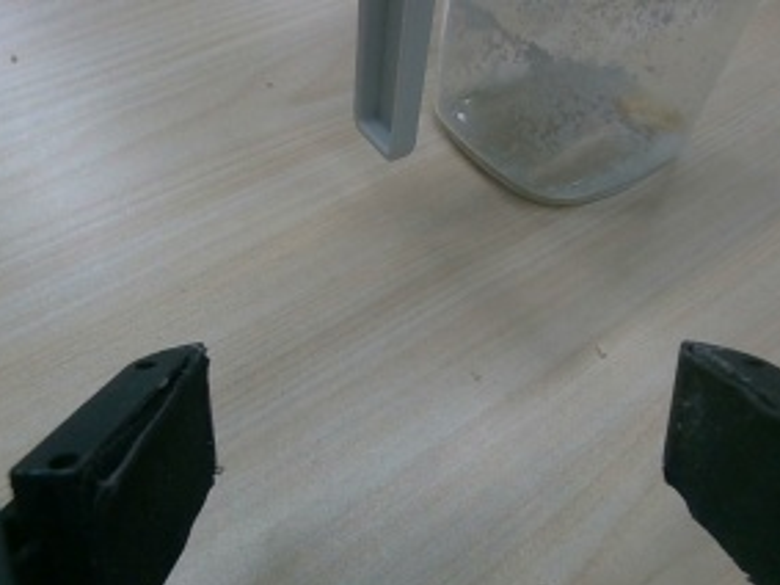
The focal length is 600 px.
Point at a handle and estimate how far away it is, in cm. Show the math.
Position in the image: (378, 70)
Endpoints: (358, 76), (424, 80)
Apparent size = sqrt((424 - 358)^2 + (80 - 76)^2) = 66 px
True size ≈ 1.8 cm
Distance from the camera = focal length * true size / apparent size = 600 * 1.8 / 66 = 16.4 cm
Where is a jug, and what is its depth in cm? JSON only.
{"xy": [607, 122], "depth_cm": 20.2}
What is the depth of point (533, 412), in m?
0.143
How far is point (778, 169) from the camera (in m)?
0.189
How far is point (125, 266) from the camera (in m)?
0.168
